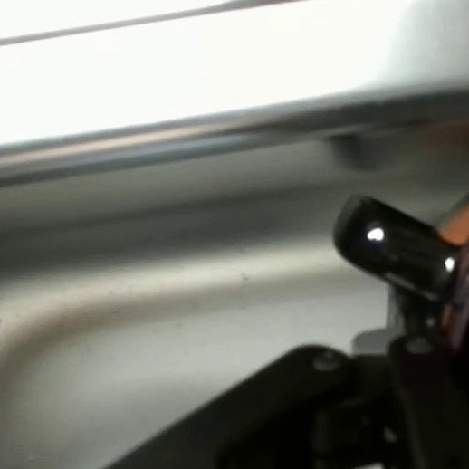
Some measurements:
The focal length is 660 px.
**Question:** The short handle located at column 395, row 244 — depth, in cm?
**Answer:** 14.8 centimeters

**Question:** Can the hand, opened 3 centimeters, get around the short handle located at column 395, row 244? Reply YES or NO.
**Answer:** YES

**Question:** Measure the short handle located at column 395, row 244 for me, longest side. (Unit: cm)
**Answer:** 2.8 centimeters

